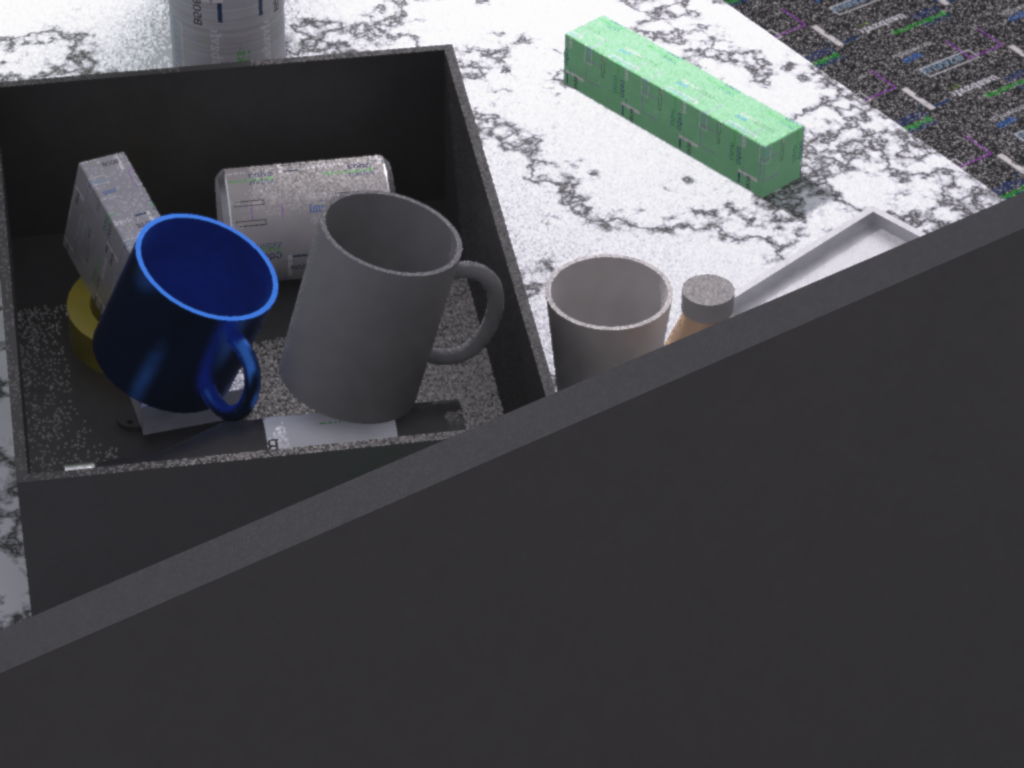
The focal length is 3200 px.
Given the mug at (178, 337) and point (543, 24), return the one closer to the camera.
the mug at (178, 337)
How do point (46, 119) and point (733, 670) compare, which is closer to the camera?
point (733, 670)
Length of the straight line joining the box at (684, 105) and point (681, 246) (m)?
0.12 m
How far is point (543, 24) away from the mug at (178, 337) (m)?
0.57 m
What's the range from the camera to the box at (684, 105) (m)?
2.16 m
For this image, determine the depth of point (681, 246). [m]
2.10 m
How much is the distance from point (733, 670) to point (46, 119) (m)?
0.81 m
